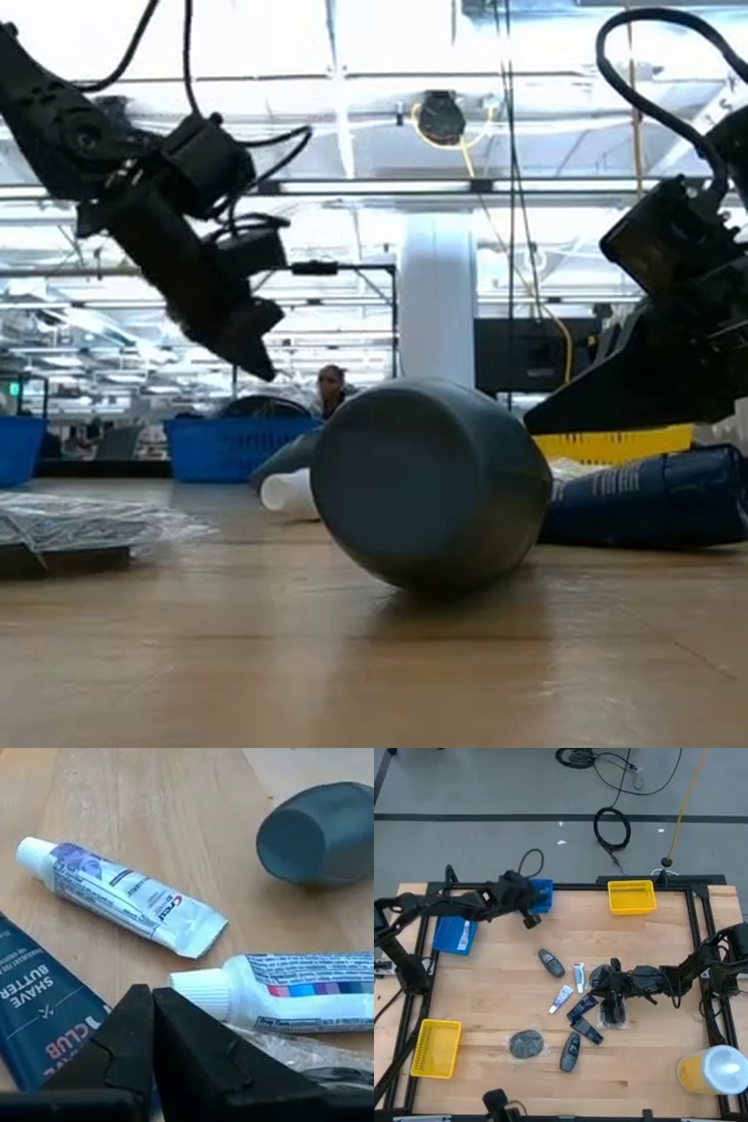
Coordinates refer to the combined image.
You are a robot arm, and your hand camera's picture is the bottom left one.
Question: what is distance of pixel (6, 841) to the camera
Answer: The depth is 23.9 cm.

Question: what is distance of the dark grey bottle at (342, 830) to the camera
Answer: The depth is 18.9 cm.

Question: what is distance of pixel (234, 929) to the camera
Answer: The depth is 19.8 cm.

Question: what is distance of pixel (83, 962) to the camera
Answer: The depth is 17.7 cm.

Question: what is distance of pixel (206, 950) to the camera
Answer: The depth is 18.6 cm.

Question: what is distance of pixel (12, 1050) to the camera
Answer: The depth is 13.0 cm.

